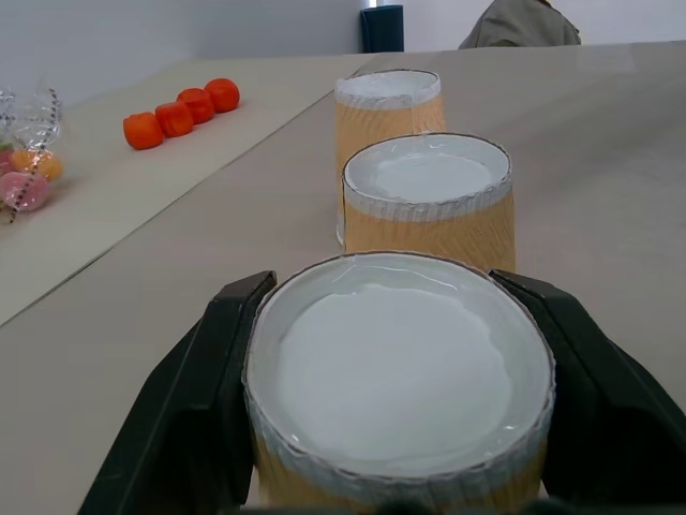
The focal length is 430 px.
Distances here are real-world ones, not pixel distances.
| est. distance pixel (254, 369) to pixel (371, 353) | 2 centimetres |
| pixel (254, 369) observed depth | 6 centimetres |
| pixel (244, 491) ↔ pixel (476, 191) distance | 9 centimetres |
| estimated depth of pixel (252, 199) | 32 centimetres |
| pixel (225, 362) camera distance | 6 centimetres |
| range to pixel (371, 353) | 7 centimetres |
